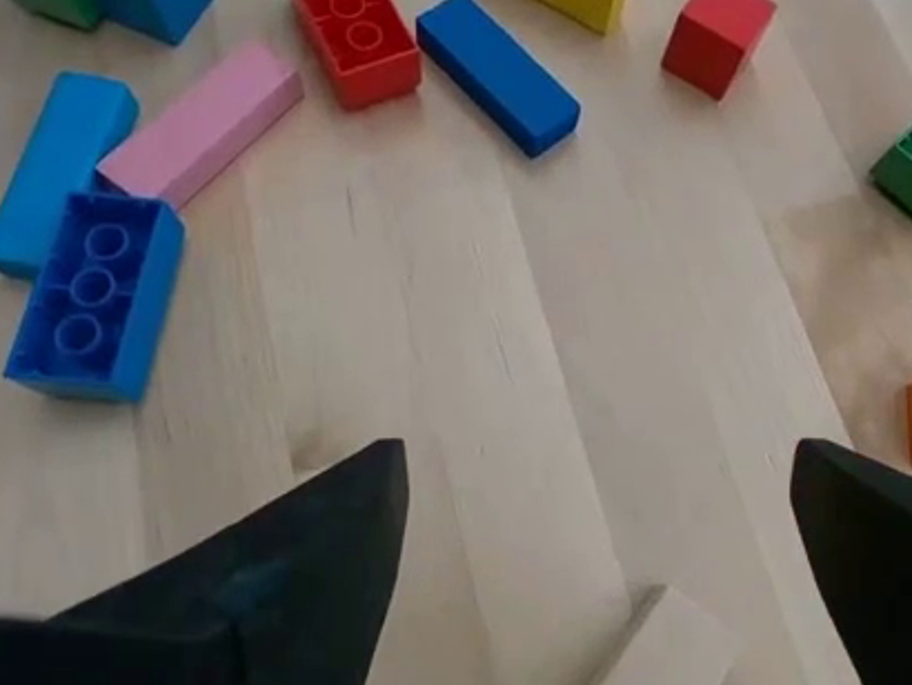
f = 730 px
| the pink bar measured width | 27 mm |
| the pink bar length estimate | 74 mm |
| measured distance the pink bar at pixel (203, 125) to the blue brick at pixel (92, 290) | 70 mm |
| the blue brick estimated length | 67 mm |
